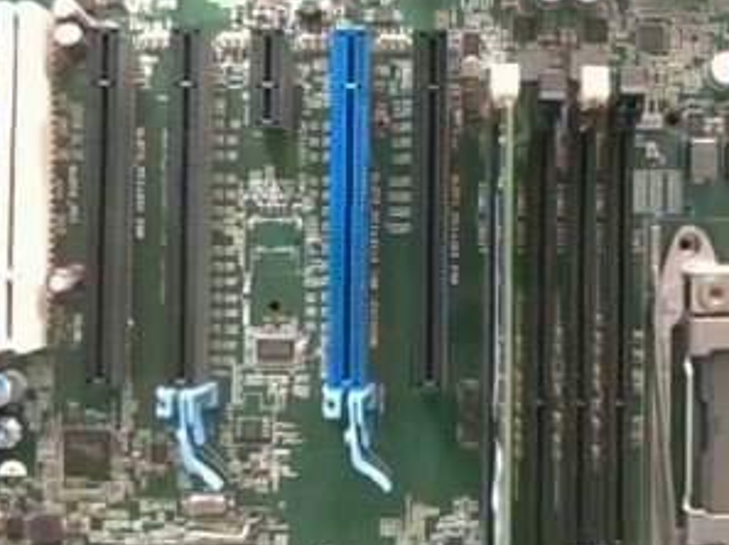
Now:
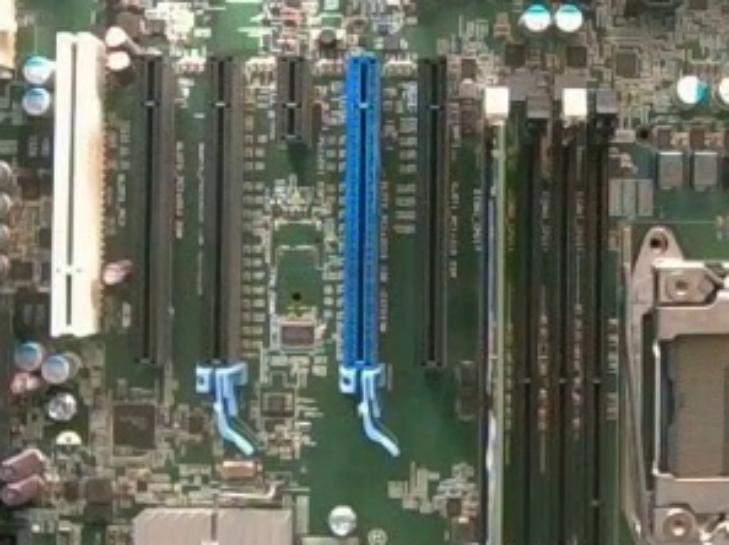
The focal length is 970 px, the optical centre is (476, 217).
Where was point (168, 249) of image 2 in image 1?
[126, 251]
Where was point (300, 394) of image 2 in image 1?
[278, 418]
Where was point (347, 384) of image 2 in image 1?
[331, 407]
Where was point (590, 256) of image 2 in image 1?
[611, 259]
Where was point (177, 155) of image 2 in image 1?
[138, 143]
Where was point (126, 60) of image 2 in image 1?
[77, 33]
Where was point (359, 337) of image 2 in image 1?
[346, 353]
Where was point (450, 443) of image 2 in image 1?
[450, 474]
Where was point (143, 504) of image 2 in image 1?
[98, 544]
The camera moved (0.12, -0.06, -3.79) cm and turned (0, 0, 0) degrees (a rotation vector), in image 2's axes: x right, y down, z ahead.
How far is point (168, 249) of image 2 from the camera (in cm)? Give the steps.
Same point in image 1: (126, 251)
Lens distortion: small
Corrected for the turn = (126, 251) rotated by (0, 0, 0) degrees = (126, 251)
Parallax in x = 126 − 168 = -42 px
Pixels from centre = 126 − 476 = -350 px
Depth = (focal length × move right − pixels from centre × move ahead) ÷ parallax = (970 × 0.12 − (-350) × (-3.79)) ÷ (-42) = (116.4 − 1326.5) ÷ (-42) = -1210.1 ÷ (-42) = 28.8 cm
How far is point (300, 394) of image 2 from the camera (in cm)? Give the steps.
Same point in image 1: (278, 418)
Lens distortion: small
Corrected for the turn = (278, 418) rotated by (0, 0, 0) degrees = (278, 418)
Parallax in y = 418 − 394 = 24 px
Pixels from centre = 418 − 217 = 201 px
Depth = (focal length × move down − pixels from centre × move ahead) ÷ parallax = (970 × (-0.06) − 201 × (-3.79)) ÷ 24 = (-58.2 − (-761.79)) ÷ 24 = 703.59 ÷ 24 = 29.3 cm
